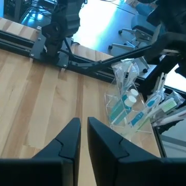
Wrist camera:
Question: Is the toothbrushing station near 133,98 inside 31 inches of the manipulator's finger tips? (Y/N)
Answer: Y.

